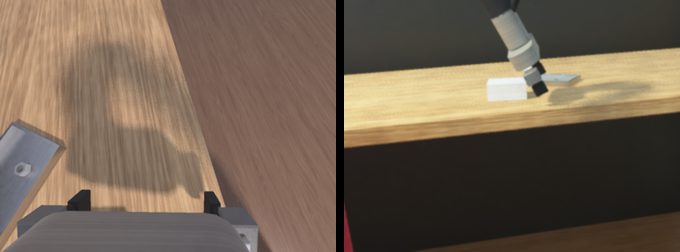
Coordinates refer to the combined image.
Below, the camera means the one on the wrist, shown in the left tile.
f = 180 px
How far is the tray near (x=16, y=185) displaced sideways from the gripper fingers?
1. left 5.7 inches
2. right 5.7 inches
1
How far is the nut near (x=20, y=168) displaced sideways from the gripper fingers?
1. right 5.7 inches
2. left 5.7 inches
2
